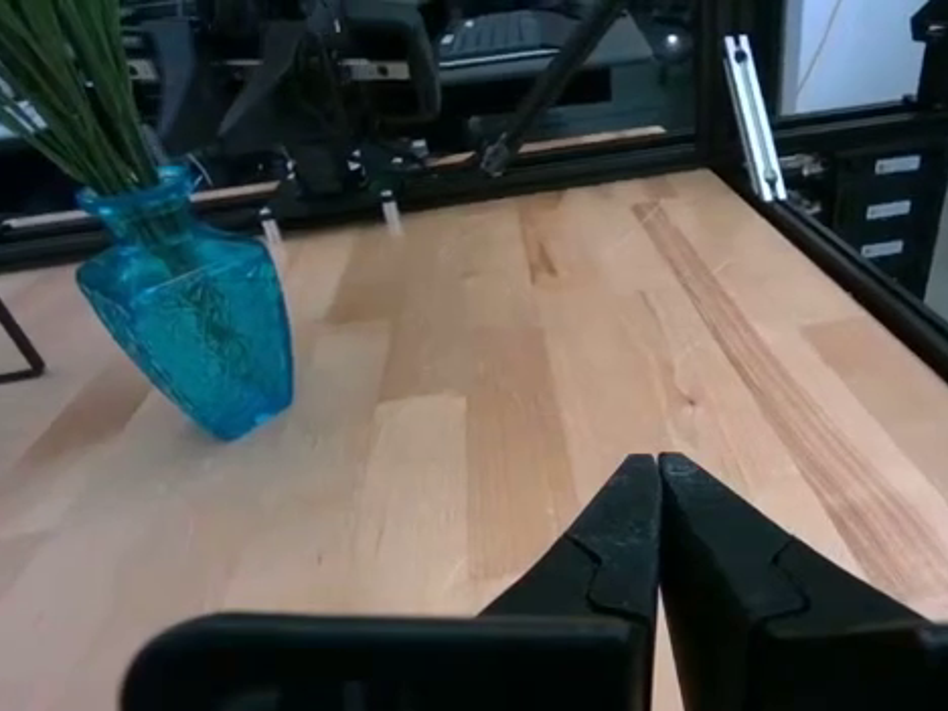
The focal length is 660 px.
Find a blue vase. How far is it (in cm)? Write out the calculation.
Location: (183, 290)
Opposite edges: (102, 197), (289, 404)
Span in the image = sqrt((289 - 102)^2 + (404 - 197)^2) = 279 px
Actual span: about 13.1 cm
Depth = focal length * actual span / span in the image = 660 * 13.1 / 279 = 31.0 cm
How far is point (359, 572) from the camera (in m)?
0.258
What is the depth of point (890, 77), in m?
2.964
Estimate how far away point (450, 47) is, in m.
0.880
